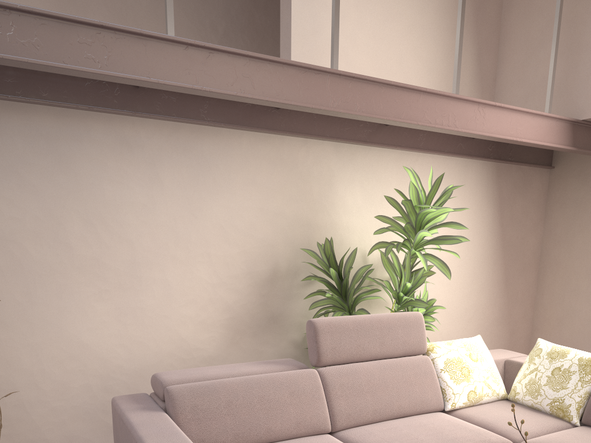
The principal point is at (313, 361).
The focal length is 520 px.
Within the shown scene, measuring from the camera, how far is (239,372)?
2664 millimetres

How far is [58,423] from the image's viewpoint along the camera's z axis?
3104mm

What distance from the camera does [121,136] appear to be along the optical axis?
296 centimetres

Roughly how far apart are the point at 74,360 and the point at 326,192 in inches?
78.6

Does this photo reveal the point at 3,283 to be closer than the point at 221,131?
Yes

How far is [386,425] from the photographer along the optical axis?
2.80m

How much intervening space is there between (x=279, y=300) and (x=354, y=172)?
1075 mm

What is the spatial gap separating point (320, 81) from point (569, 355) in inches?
81.9

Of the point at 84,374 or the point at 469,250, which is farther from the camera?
the point at 469,250

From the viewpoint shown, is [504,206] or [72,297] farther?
[504,206]

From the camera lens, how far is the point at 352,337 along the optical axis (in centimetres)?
290

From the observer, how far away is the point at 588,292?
4.54 m

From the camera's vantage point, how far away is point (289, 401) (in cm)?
262

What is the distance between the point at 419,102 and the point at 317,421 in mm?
1969

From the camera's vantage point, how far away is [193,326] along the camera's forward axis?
339 centimetres

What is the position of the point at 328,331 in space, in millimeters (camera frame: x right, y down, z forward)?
(80, -158, 2826)

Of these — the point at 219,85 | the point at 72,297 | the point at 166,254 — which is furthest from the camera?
the point at 166,254

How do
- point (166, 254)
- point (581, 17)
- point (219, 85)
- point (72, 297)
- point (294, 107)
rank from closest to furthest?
1. point (219, 85)
2. point (294, 107)
3. point (72, 297)
4. point (166, 254)
5. point (581, 17)

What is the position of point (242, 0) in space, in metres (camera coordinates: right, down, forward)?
(-0.66, -3.36, 4.87)

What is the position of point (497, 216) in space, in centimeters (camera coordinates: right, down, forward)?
(160, -126, 454)

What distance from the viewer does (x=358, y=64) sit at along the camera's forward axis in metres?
3.70

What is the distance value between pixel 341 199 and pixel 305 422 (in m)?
1.86

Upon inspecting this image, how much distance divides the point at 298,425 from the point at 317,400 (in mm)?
178
